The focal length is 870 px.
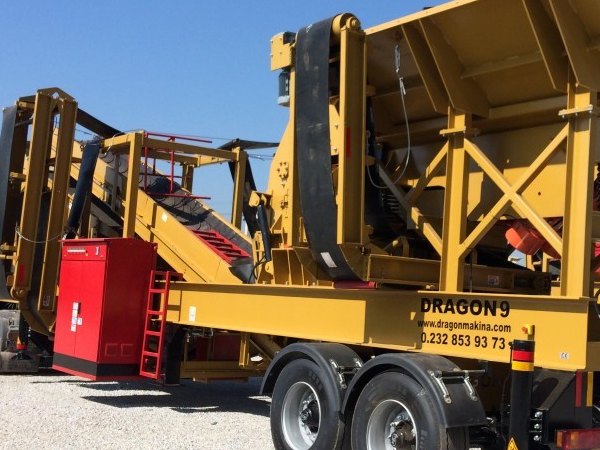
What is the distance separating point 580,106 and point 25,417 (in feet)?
22.5

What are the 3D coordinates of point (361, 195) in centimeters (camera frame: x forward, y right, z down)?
(731, 52, -25)

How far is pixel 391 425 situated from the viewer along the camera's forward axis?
6.51 m

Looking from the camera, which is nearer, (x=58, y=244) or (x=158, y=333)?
(x=158, y=333)

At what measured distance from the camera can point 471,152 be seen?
6.75m

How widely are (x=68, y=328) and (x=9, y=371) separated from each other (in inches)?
107

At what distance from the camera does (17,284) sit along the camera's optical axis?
12651mm

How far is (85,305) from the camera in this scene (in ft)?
36.4

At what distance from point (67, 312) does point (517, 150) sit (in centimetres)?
680

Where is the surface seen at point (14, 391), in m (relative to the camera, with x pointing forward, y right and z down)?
(11.84, -3.75, 2.20)

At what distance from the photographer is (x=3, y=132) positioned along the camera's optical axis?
1329cm

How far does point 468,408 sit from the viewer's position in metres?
5.96

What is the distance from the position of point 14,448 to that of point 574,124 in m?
5.55

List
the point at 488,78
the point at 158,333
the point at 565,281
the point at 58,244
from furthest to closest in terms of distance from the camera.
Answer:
the point at 58,244
the point at 158,333
the point at 488,78
the point at 565,281

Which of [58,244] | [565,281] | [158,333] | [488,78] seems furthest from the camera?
[58,244]

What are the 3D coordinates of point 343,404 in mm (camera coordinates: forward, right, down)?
(6894, 348, 1428)

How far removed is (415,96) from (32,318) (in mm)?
7637

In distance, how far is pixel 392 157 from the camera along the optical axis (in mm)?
8453

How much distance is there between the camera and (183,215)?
1253 cm

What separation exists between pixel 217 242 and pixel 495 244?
4600 mm

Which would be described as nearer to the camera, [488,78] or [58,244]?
[488,78]

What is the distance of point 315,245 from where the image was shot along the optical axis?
24.4 feet

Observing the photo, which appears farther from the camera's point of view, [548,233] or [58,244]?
[58,244]
